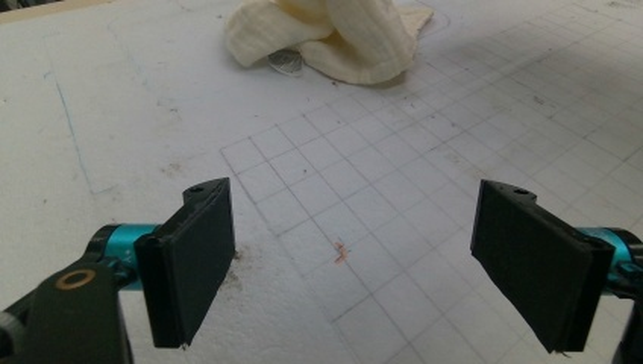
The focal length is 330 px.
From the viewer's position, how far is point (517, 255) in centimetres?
8.1

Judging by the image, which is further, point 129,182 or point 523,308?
point 129,182

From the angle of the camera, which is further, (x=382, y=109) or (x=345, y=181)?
(x=382, y=109)

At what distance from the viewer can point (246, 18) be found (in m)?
0.239

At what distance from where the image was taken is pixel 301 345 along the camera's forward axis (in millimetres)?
129

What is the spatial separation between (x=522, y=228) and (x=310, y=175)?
0.120m

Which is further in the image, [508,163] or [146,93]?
[146,93]

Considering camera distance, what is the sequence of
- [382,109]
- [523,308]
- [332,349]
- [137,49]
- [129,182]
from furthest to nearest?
1. [137,49]
2. [382,109]
3. [129,182]
4. [332,349]
5. [523,308]

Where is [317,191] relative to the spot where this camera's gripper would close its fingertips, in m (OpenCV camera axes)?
(-0.012, -0.002, 0.065)

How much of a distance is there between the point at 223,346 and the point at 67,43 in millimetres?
297

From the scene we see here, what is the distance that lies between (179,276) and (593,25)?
41.9cm

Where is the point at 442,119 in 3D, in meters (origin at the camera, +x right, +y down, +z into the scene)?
(0.080, -0.042, 0.219)

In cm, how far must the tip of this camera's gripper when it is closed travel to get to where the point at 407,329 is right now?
6.2

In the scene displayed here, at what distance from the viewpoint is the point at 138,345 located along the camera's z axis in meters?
0.126

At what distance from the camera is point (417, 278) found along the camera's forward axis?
0.484 ft

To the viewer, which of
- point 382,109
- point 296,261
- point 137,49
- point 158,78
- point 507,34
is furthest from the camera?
point 507,34

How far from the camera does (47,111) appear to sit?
219mm

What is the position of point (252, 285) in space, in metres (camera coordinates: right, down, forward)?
(-0.030, 0.045, 0.144)

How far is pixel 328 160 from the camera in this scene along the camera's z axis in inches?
7.63

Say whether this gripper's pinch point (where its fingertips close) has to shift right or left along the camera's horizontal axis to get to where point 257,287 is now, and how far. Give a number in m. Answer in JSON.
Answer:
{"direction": "left", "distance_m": 0.038}

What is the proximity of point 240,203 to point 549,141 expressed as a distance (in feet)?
0.636

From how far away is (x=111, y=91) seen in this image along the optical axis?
0.234 meters

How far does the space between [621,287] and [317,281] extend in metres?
0.103

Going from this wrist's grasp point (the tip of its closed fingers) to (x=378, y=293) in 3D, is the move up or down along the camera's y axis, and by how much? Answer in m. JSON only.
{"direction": "down", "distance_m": 0.041}

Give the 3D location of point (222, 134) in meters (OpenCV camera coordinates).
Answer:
(-0.063, -0.030, 0.207)

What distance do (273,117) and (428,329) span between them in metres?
0.153

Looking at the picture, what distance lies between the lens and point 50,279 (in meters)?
0.060
